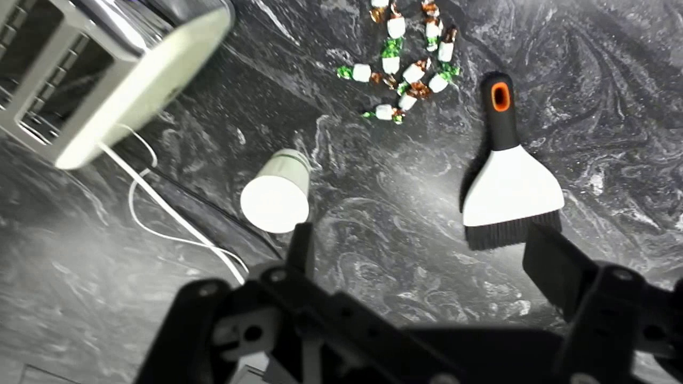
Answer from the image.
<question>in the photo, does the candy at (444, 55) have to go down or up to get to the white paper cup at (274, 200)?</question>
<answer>down</answer>
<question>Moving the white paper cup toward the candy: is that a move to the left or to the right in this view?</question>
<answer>right</answer>
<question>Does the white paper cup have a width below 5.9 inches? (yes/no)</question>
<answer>yes</answer>
